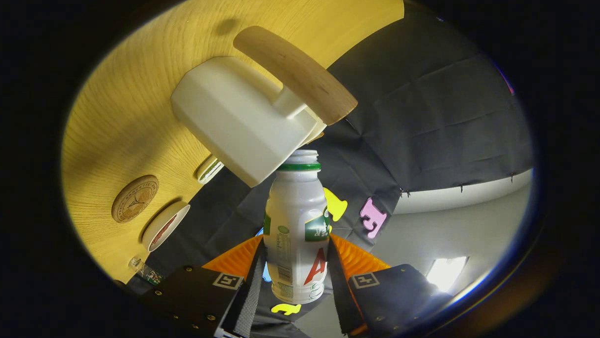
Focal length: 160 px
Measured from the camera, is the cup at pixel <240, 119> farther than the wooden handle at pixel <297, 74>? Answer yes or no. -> Yes
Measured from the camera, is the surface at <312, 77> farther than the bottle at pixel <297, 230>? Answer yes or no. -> No
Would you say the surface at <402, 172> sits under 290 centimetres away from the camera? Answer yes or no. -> Yes
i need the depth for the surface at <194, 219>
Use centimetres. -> 62.2 centimetres
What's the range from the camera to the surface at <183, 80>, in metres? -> 0.084 metres
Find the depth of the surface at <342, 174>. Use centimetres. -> 117.6 centimetres
